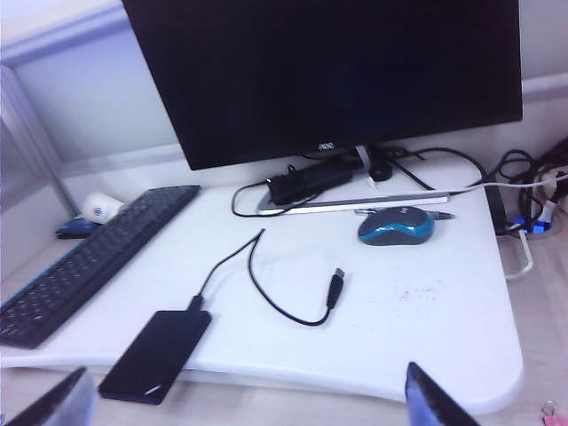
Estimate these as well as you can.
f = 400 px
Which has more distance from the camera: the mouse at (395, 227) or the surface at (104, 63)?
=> surface at (104, 63)
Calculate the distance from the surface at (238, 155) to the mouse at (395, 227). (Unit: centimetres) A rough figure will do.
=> 32
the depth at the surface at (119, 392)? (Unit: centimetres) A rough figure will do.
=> 41
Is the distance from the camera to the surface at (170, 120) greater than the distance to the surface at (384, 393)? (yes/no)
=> Yes
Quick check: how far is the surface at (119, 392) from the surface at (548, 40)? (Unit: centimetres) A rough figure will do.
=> 72
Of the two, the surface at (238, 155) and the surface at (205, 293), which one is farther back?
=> surface at (238, 155)
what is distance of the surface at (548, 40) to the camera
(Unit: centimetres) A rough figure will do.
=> 59
